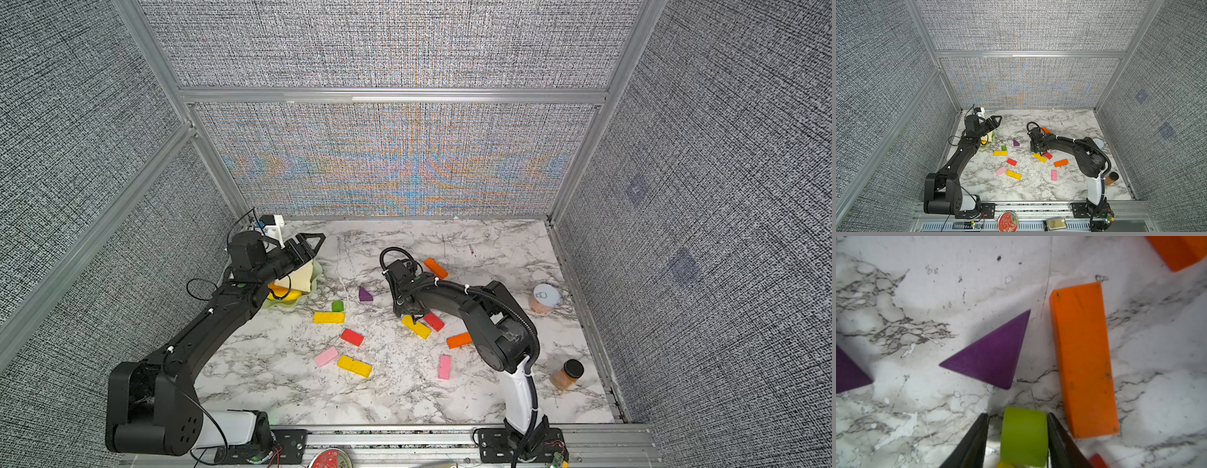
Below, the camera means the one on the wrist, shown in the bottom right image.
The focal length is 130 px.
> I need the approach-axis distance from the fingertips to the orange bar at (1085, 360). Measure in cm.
0.5 centimetres
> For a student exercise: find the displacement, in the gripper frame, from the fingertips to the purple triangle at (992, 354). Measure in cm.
1.3 centimetres to the left, 5.5 centimetres up, 0.4 centimetres back
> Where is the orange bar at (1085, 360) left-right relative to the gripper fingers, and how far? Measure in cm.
4.0 centimetres to the right
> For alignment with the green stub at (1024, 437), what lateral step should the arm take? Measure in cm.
0.4 centimetres to the right
